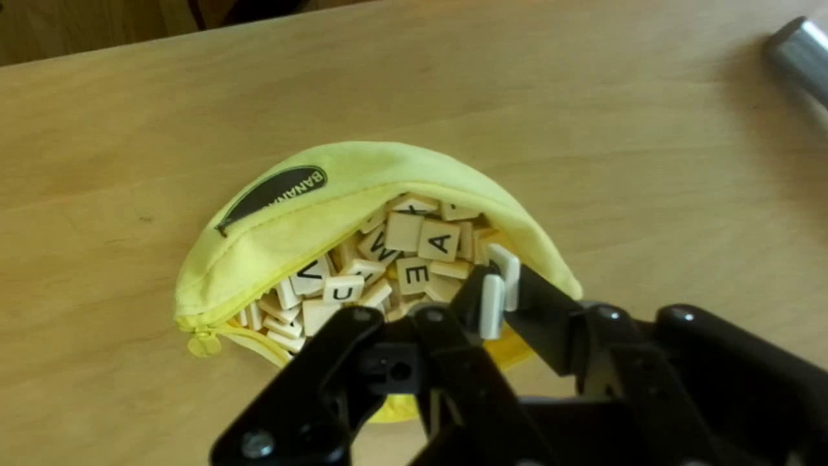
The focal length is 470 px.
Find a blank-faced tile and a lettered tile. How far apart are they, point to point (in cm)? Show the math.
Blank-faced tile: at (403, 225), depth ~ 23.7 cm
Lettered tile: at (438, 233), depth ~ 23.9 cm
Difference in the image plane ~ 1.8 cm
Depth difference = 23.9 - 23.7 = 0.2 cm
Total distance = sqrt(difference in the image plane**2 + depth difference**2) = sqrt(1.8**2 + 0.2**2) = 1.8 cm
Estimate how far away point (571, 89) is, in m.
0.252
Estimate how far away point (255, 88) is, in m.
0.232
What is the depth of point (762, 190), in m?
0.276
